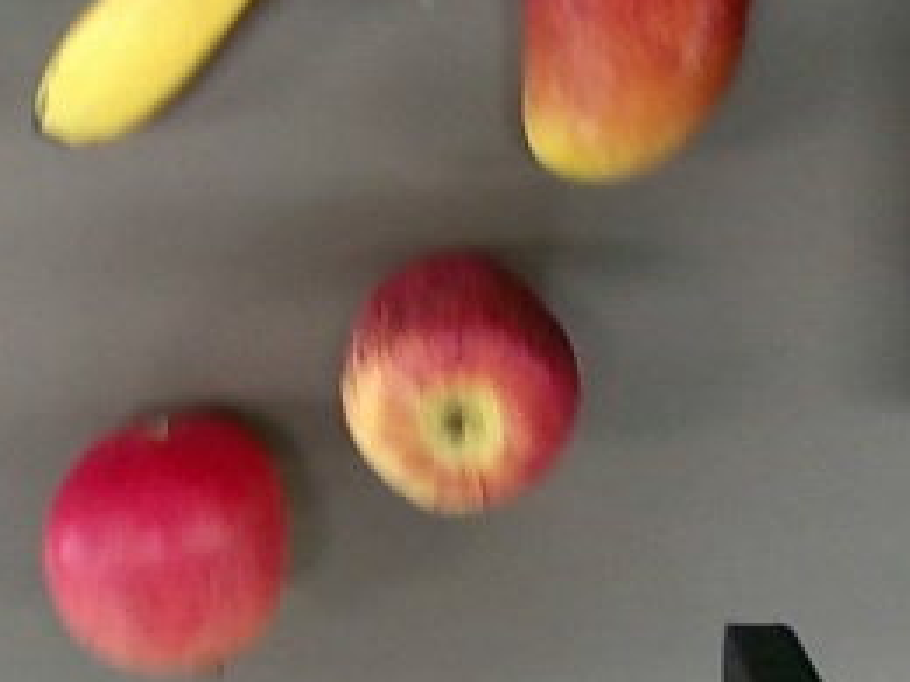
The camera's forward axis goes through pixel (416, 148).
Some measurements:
Hey, could you tell me where the apple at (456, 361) sits relative to the gripper camera? Give me x, y, z in inches, with the axes defined as x right, y down, z forward.
=> 0.4, 2.4, 15.1
